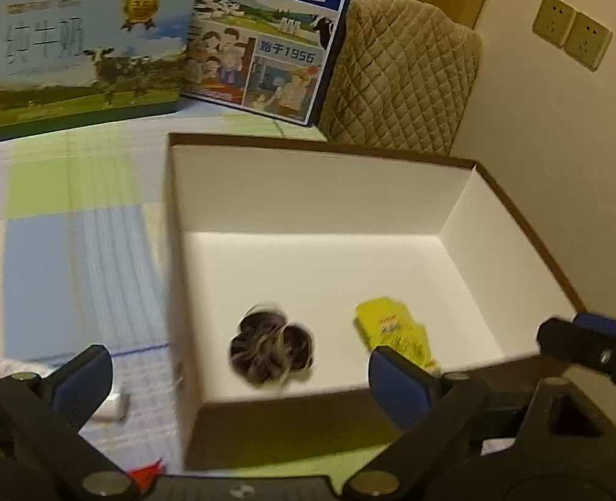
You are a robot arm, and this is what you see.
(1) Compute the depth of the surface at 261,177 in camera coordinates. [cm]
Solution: 42.9
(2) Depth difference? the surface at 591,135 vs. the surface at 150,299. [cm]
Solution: 36.6
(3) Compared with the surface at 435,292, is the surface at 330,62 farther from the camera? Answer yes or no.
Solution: yes
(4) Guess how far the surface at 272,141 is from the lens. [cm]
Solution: 40.6
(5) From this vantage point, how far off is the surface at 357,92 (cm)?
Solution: 79.3
